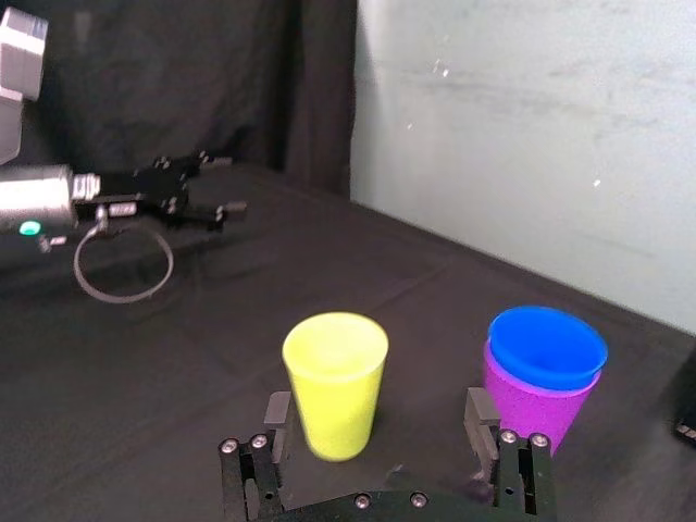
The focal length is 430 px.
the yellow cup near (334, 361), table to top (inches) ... 3
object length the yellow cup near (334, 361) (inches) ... 4
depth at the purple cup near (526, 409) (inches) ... 9
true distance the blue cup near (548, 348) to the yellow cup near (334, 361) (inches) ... 6
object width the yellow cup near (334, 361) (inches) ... 2
